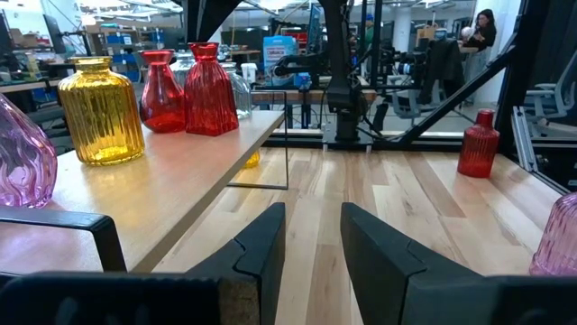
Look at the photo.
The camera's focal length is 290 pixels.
**Question:** If I push the yellow vase seen at (96,90) from its right side, will it move toward the centre or away from the centre of the photo?
a: toward the centre b: away from the centre
**Answer:** b

**Question:** Should a centred tool travel towards or away from the right side of the frame to grab the yellow vase seen at (96,90)?
a: towards b: away from
**Answer:** b

**Question:** To push the ribbed pink vase seen at (29,162) off the nearer of the photo's left and right edges, which side of it do I poke, right or left?
a: left b: right
**Answer:** b

**Question:** Suppose the red vase seen at (211,117) is rotated so it points at the ribbed pink vase seen at (29,162). Does it then point left or right in the camera's view?
a: right b: left
**Answer:** b

**Question:** Which way should the gripper move sideways to back away from the red vase seen at (211,117), left or right, from the camera's view?
a: right b: left
**Answer:** a

**Question:** Compared with the red vase seen at (211,117), does the ribbed pink vase seen at (29,162) need the focus ring turned more toward minimum focus?
a: yes b: no
**Answer:** a

